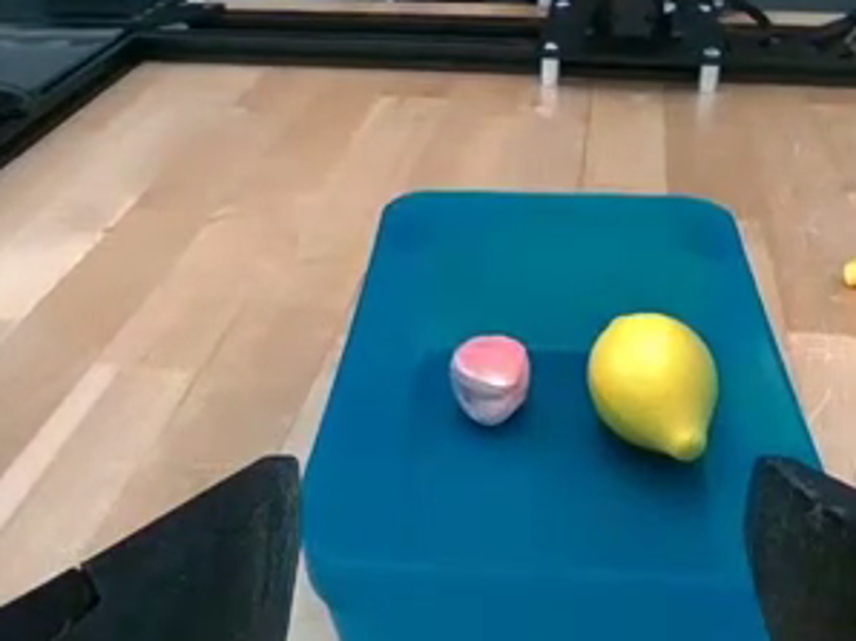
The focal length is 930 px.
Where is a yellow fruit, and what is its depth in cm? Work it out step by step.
Position in the image: (650, 357)
Opposite edges: (637, 443), (666, 317)
Size in pixels = sqrt((666 - 637)**2 + (443 - 317)**2) = 129 px
Physical size ~ 4.3 cm
Distance = focal length * physical size / size in pixels = 930 * 4.3 / 129 = 31.0 cm
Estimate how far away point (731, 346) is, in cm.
31.4
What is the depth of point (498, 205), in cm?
35.1
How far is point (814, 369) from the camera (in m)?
0.37
